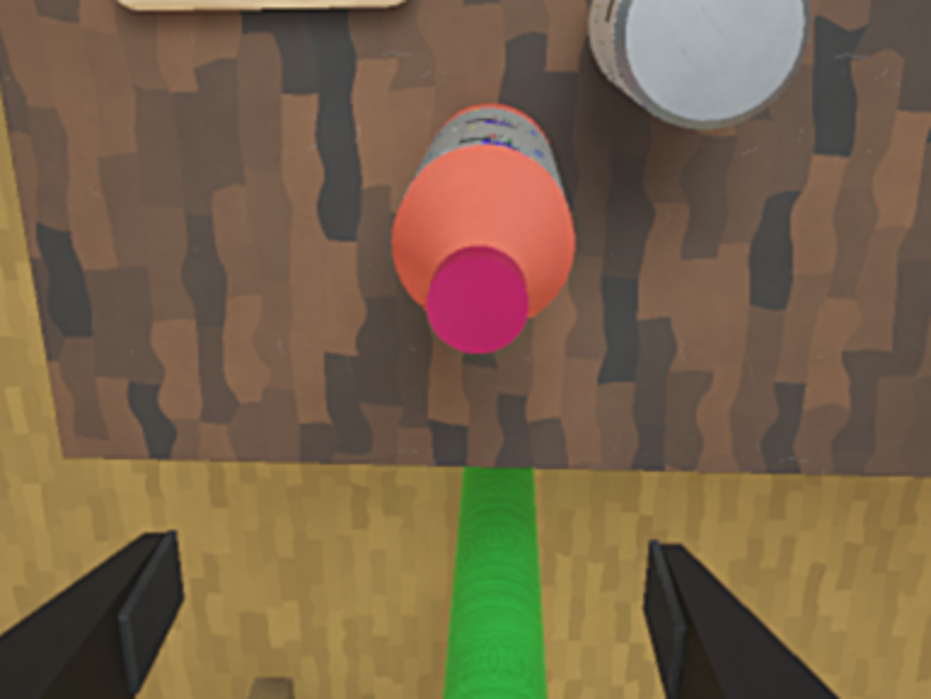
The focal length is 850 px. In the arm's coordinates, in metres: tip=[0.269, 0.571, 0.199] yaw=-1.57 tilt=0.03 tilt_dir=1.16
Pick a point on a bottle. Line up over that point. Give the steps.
Bottle: at (484, 216)
Where the gripper would land: (452, 322)
Offset right in the picture: about 0.009 m
Offset up in the picture: about 0.024 m
Picture right, in the arm's axes = (cos(yaw), sin(yaw)) = (cos(-1.57), sin(-1.57)) = (0.001, -1.000)
Picture up, in the arm's axes = (-sin(yaw), cos(yaw)) = (1.000, 0.001)
Move = offset right * picture right + offset up * picture up = 0.009 * (0.001, -1.000) + 0.024 * (1.000, 0.001) = (0.024, -0.009) m
Goal = tip + move = (0.269, 0.571) + (0.024, -0.009) = (0.293, 0.562) m
Length of the move = sqrt(0.024^2 + (-0.009)^2) = 0.026 m
Lined up before the move (within 0.02 m)? 0.026 >= 0.02, so no
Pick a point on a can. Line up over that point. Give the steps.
Can: at (702, 25)
Where the gripper would land: (452, 322)
Offset right in the picture: about 0.088 m
Offset up in the picture: about 0.082 m
Picture right, in the arm's axes = (cos(yaw), sin(yaw)) = (cos(-1.57), sin(-1.57)) = (0.001, -1.000)
Picture up, in the arm's axes = (-sin(yaw), cos(yaw)) = (1.000, 0.001)
Move = offset right * picture right + offset up * picture up = 0.088 * (0.001, -1.000) + 0.082 * (1.000, 0.001) = (0.082, -0.088) m
Goal = tip + move = (0.269, 0.571) + (0.082, -0.088) = (0.351, 0.483) m
Length of the move = sqrt(0.082^2 + (-0.088)^2) = 0.120 m
Lined up before the move (within 0.02 m)? 0.120 >= 0.02, so no
